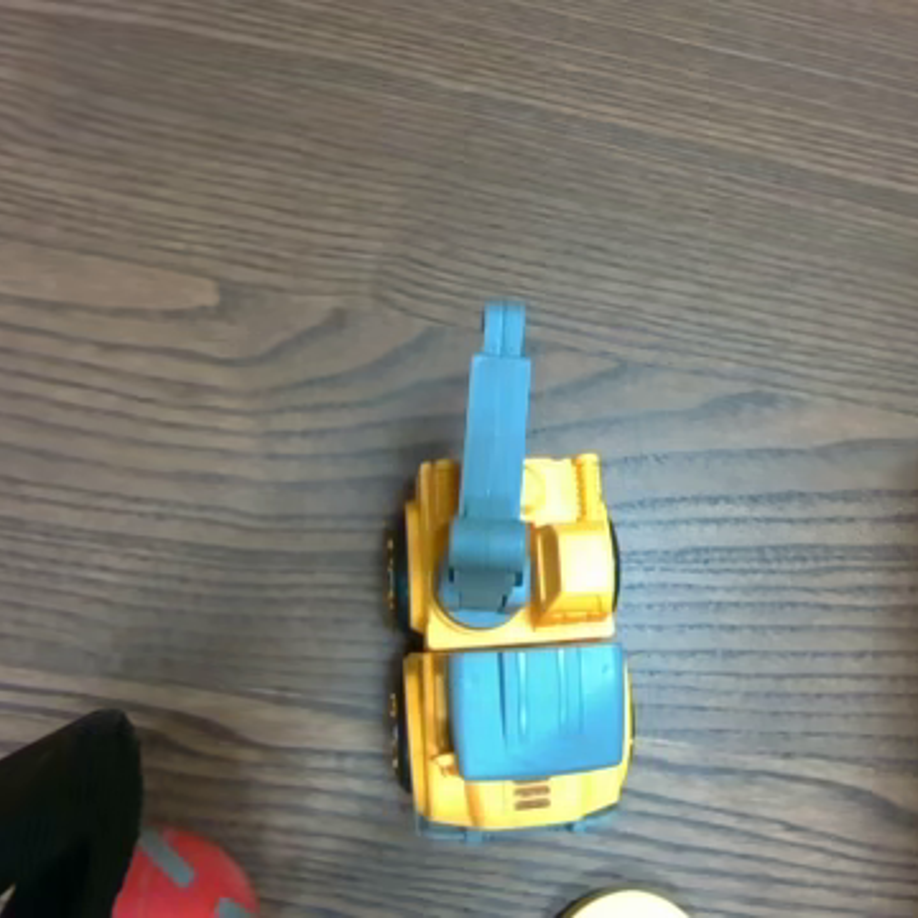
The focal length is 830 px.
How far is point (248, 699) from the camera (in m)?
0.236
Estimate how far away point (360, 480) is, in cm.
25.6
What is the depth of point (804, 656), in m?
0.269
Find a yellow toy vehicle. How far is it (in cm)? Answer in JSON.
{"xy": [503, 552], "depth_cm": 17.7}
